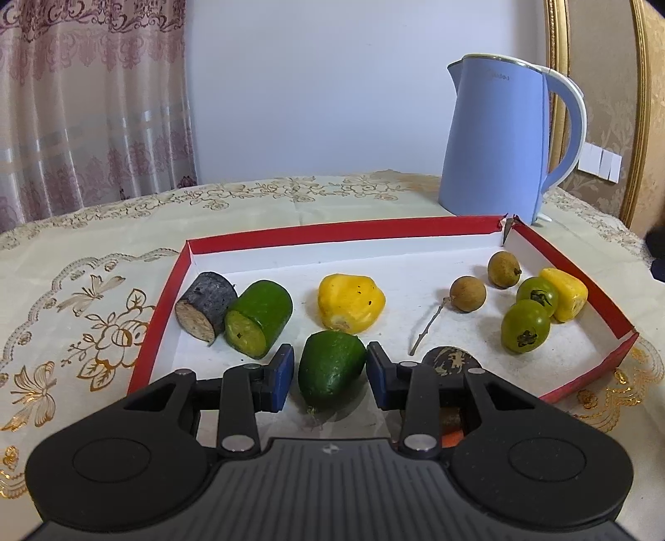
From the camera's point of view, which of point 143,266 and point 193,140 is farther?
point 193,140

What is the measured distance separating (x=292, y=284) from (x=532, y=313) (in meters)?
0.17

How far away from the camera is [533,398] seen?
7.0 cm

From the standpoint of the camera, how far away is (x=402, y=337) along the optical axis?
19.4 cm

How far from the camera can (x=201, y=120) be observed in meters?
1.03

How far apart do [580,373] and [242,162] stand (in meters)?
1.18

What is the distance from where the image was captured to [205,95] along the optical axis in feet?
3.19

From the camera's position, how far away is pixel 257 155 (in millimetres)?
1066

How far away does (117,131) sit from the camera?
0.78m

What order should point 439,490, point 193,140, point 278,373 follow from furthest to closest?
point 193,140, point 278,373, point 439,490

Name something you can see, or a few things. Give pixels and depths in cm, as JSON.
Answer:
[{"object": "red-rimmed white cardboard tray", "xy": [332, 235], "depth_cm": 26.2}]

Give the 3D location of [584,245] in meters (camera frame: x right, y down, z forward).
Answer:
(0.362, -0.045, 0.332)

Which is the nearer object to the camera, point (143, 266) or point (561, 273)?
point (561, 273)

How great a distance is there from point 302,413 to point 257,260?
14.6 centimetres

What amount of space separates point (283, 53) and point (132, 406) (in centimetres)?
110.4

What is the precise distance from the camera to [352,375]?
13.8 centimetres

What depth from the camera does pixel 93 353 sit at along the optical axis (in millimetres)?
169

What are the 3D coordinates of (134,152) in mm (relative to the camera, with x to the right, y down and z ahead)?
(-695, -443, 884)
